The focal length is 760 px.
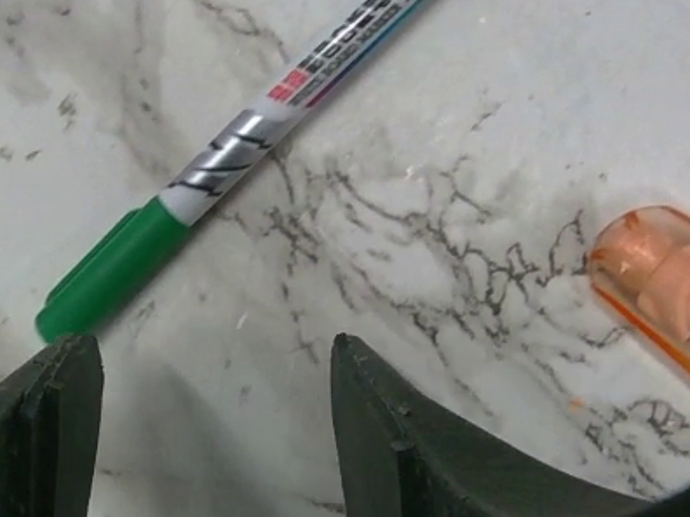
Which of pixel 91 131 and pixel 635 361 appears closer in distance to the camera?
pixel 635 361

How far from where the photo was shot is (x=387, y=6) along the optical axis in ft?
0.503

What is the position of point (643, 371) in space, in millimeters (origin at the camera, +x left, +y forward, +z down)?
(-56, 151, 21)

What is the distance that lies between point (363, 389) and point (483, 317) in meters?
0.053

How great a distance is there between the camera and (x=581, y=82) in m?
0.155

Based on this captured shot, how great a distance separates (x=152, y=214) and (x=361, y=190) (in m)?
0.045

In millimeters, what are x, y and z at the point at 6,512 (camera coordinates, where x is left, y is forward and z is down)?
(40, 85, 30)

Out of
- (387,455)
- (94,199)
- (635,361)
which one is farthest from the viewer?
(94,199)

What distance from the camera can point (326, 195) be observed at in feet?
0.535

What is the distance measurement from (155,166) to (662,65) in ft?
0.349

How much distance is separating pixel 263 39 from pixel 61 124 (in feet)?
0.175

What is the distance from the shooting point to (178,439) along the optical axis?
167 mm

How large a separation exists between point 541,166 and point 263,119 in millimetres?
56

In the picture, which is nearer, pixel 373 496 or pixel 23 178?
pixel 373 496

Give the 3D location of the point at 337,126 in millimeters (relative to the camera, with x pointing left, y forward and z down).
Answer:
(2, 163, -28)

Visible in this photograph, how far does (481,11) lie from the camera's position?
159 millimetres

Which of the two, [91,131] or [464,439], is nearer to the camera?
[464,439]

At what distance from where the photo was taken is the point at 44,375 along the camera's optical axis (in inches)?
4.37

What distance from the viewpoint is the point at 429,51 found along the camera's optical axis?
161 millimetres

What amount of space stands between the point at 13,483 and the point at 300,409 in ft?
0.265

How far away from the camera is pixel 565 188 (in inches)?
6.11

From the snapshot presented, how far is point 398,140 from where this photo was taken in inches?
6.33

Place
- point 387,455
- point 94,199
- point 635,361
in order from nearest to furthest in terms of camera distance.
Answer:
point 387,455, point 635,361, point 94,199
